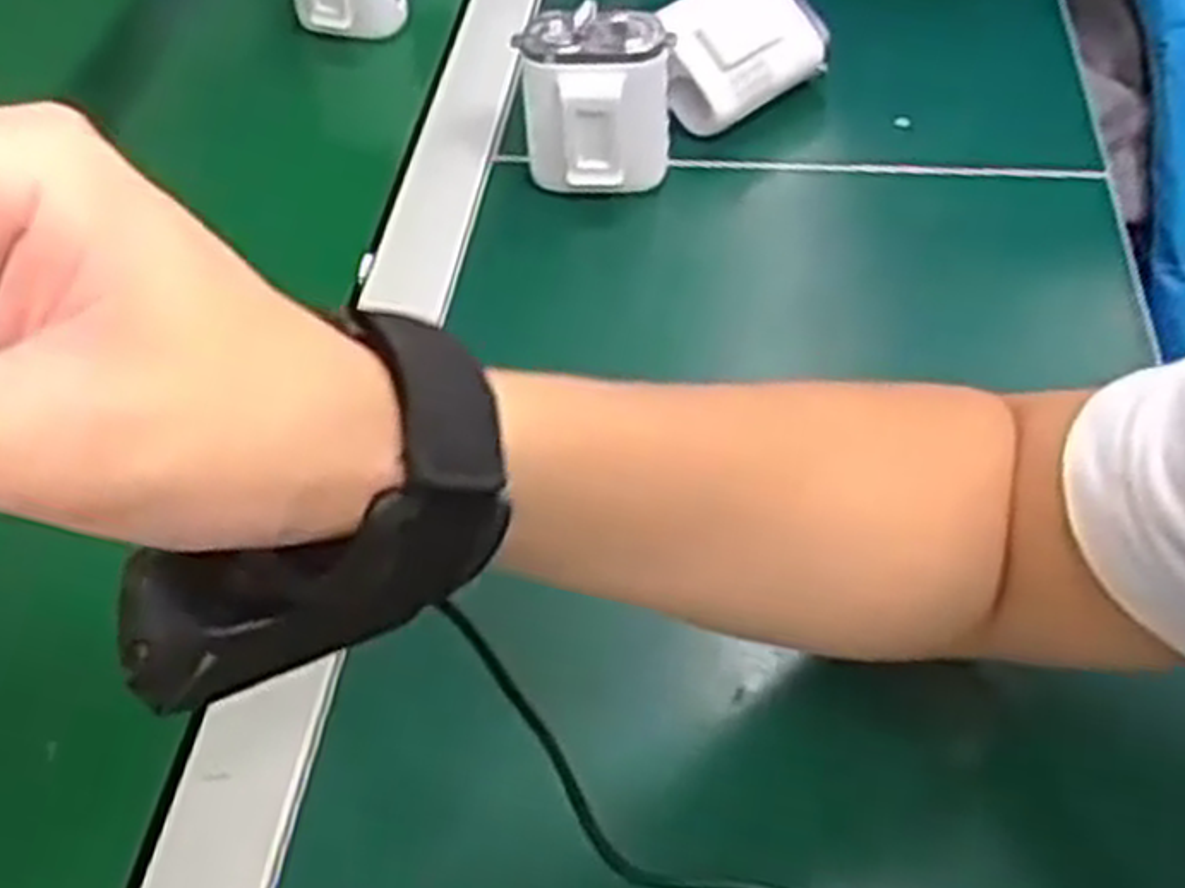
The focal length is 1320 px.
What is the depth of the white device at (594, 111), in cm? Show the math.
Opposite edges: (591, 1), (591, 197)
Actual size ≈ 9.3 cm
Apparent size = 197 - 1 = 196 px
Distance = focal length * actual size / apparent size = 1320 * 9.3 / 196 = 62.6 cm
